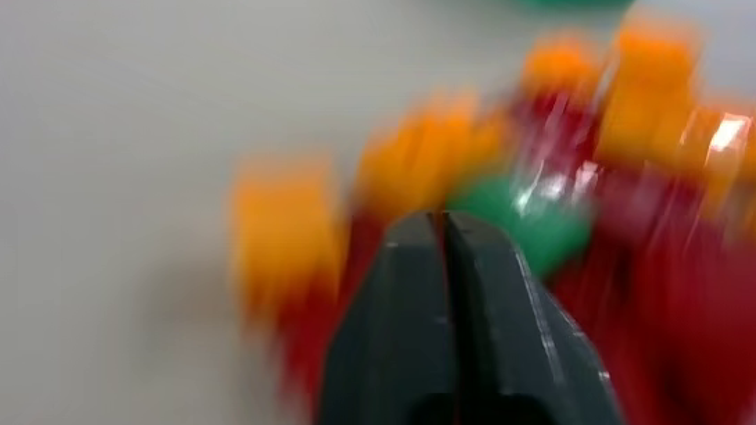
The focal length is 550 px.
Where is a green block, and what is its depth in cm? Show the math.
Position in the image: (551, 231)
Edge pixels: (481, 181), (578, 253)
Apparent size = √((578 - 481)² + (253 - 181)²) = 121 px
Actual size ≈ 3.5 cm
Distance from the camera = focal length × actual size / apparent size = 550 × 3.5 / 121 = 15.9 cm
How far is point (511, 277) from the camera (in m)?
0.071
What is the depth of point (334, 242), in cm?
15.5
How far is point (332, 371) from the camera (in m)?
0.063
